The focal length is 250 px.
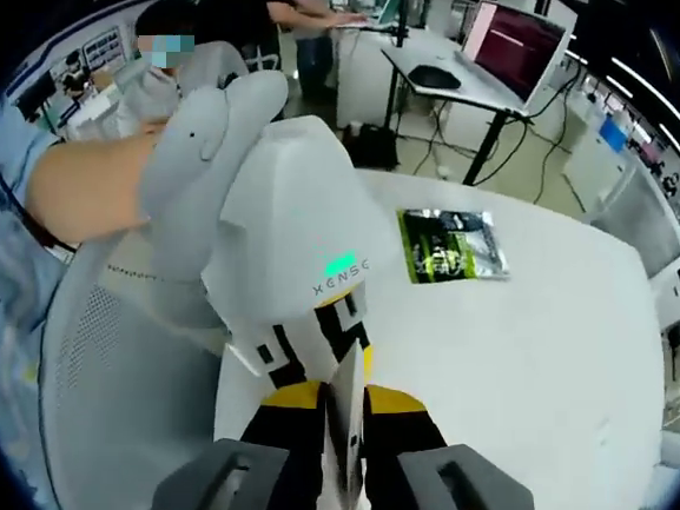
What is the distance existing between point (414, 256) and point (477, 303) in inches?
4.04

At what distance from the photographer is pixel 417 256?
0.304m

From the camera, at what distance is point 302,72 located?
1.602 m

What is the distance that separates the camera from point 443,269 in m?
0.296

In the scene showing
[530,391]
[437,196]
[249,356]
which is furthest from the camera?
[437,196]

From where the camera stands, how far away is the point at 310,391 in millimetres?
92

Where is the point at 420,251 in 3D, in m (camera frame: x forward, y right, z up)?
(0.307, 0.102, 0.005)

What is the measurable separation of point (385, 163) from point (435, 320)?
1.297 meters

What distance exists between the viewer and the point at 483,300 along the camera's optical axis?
0.277 metres

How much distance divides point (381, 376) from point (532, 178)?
2.400 m

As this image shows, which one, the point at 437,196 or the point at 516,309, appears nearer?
the point at 516,309

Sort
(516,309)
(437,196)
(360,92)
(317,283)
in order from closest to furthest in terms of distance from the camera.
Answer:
(317,283) → (516,309) → (437,196) → (360,92)

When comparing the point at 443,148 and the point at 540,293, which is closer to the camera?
the point at 540,293

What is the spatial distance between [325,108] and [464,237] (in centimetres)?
189.0

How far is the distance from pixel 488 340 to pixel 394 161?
4.393 ft

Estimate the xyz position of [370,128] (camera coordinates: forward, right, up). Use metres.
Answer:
(1.472, 0.196, 0.824)

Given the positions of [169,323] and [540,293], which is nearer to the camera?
[169,323]

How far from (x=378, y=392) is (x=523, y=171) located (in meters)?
2.473

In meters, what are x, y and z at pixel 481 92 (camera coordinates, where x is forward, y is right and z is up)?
(0.363, 0.281, 0.334)

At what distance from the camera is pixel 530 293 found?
285 millimetres

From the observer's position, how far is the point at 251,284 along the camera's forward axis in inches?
2.45

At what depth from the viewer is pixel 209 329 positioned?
246 mm

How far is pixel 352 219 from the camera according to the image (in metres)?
0.069
